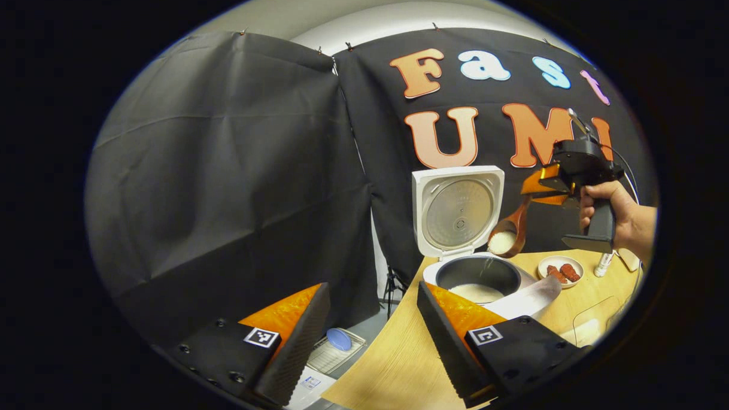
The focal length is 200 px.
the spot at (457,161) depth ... 73.4 centimeters
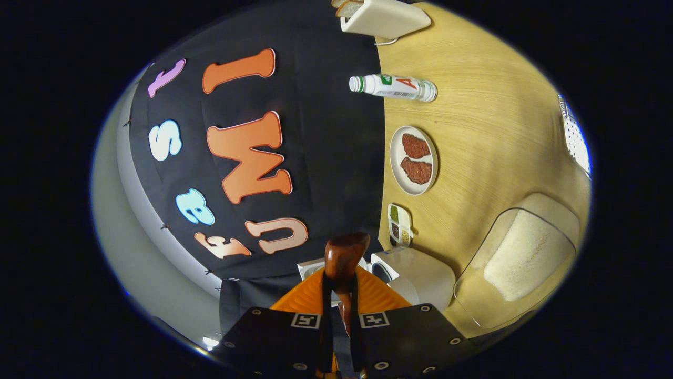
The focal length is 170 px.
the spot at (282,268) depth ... 102.8 centimeters
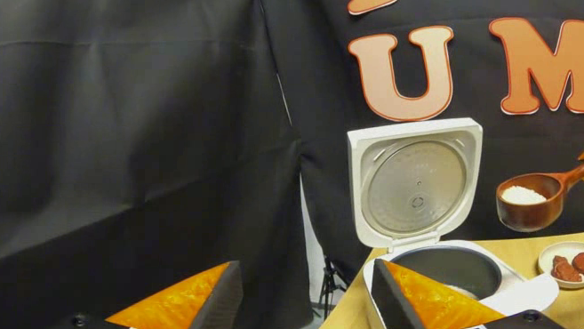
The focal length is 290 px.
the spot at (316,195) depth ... 108.1 centimeters
